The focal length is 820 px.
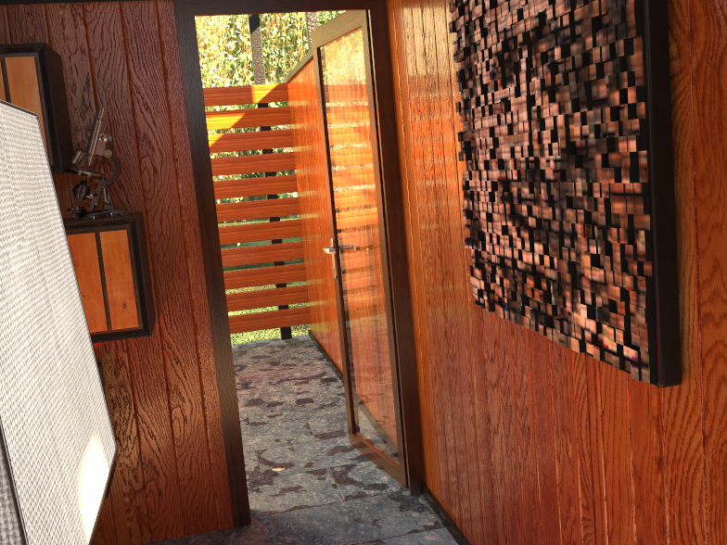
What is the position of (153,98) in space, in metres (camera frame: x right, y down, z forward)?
(-0.73, -0.60, 2.89)

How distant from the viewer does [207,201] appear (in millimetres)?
2954

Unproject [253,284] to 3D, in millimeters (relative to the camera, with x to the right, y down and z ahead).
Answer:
(-829, 87, 6277)

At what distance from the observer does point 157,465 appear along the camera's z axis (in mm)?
3033

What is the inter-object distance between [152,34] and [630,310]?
2.09 meters

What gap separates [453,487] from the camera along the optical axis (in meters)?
2.83

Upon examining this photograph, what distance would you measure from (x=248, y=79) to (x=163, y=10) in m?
7.56

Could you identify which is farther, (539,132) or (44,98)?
(44,98)

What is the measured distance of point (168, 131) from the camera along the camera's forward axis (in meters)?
2.91

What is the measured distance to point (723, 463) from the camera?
1253mm

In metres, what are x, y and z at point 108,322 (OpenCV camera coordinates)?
(-0.81, 0.16, 2.66)

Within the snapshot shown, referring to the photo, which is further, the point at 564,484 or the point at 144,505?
the point at 144,505

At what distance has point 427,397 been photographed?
10.0 ft

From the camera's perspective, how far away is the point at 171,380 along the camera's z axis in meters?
3.01

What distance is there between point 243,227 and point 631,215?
5.06 metres

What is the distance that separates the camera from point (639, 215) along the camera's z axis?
132 centimetres

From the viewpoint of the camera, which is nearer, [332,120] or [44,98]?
[44,98]

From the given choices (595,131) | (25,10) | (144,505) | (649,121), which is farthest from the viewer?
(144,505)

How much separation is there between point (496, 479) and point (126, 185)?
1599mm

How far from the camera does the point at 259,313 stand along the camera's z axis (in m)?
6.31

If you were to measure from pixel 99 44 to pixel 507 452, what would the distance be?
1.90m

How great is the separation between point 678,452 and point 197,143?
2055mm

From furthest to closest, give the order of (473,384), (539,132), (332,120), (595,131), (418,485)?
(332,120), (418,485), (473,384), (539,132), (595,131)
